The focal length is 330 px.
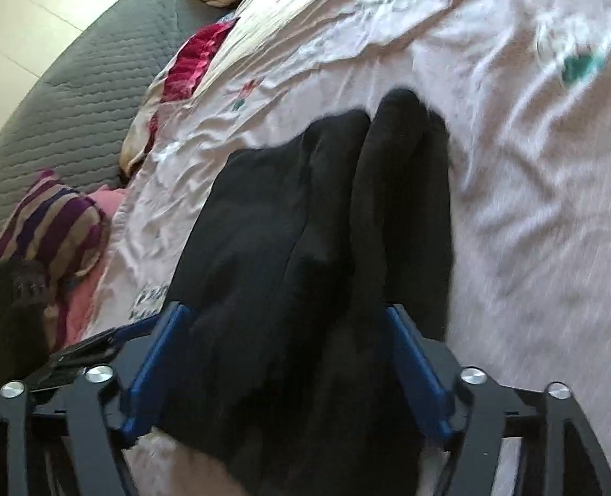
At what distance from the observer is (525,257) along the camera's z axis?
11.8cm

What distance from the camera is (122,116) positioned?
1.071 meters

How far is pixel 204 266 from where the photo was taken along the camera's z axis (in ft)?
0.729

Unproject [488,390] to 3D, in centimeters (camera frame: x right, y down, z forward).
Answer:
(4.6, 3.6, 6.7)

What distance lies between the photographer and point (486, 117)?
0.158m

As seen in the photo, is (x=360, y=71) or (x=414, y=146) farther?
(x=360, y=71)

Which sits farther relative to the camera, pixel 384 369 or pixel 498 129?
pixel 498 129

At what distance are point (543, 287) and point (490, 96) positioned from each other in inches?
4.65

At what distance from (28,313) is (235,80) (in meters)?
0.540

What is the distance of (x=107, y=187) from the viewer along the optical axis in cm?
99.4

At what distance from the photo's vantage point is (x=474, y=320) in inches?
4.91

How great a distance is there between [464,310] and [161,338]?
0.393 ft

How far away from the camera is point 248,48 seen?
62.8cm

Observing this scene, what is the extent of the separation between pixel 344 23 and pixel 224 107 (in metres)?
0.281

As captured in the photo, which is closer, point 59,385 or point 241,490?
point 59,385

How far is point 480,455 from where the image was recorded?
0.049m

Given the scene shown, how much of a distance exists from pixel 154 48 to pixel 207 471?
159.4 cm

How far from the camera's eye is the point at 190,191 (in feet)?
1.511

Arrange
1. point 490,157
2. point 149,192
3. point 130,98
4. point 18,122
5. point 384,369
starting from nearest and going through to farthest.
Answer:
point 384,369 → point 490,157 → point 149,192 → point 18,122 → point 130,98

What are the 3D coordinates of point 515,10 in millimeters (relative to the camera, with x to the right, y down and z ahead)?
(161, -170, 156)

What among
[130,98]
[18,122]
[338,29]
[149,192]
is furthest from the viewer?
[130,98]

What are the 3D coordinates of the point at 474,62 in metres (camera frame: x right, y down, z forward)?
(0.119, -0.125, 0.178)

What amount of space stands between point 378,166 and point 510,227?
7.0 cm
